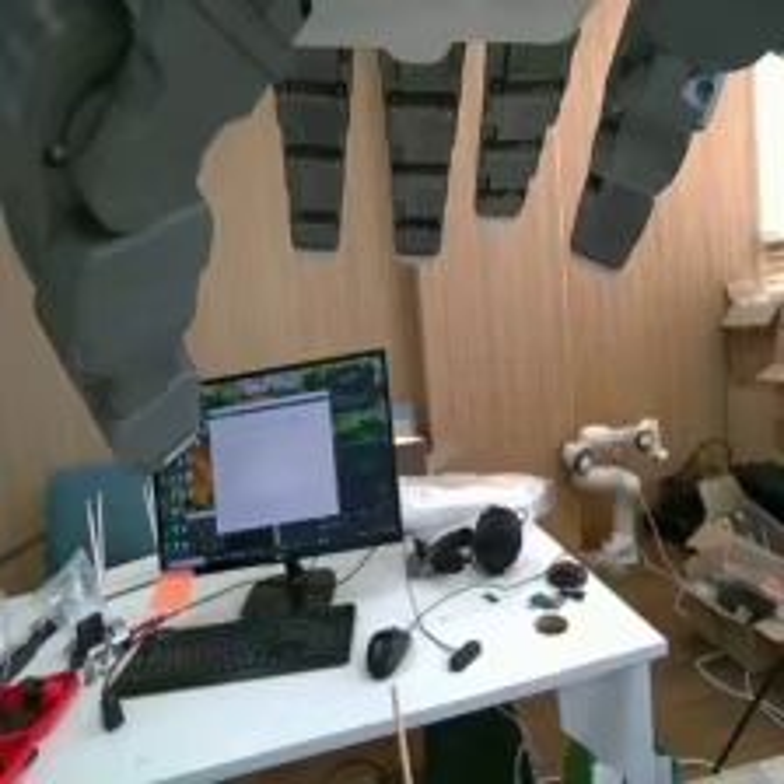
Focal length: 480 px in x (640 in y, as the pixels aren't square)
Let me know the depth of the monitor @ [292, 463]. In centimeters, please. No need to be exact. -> 107
